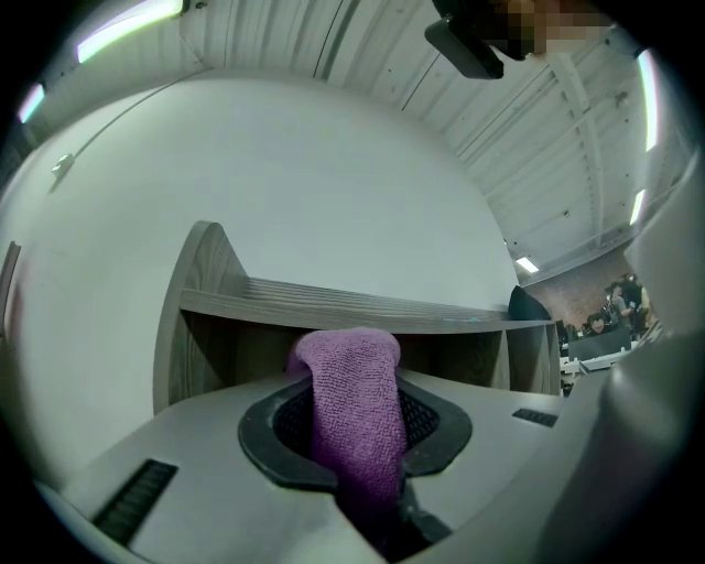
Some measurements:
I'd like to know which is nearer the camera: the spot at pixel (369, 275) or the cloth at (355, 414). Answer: the cloth at (355, 414)
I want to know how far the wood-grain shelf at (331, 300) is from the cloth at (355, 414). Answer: 161mm
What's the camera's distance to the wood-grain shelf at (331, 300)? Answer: 225mm
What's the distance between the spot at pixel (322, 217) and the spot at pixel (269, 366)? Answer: 249mm
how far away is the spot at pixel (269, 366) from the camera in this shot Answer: 179mm
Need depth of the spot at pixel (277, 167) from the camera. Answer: 288mm
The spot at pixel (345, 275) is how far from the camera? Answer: 264mm
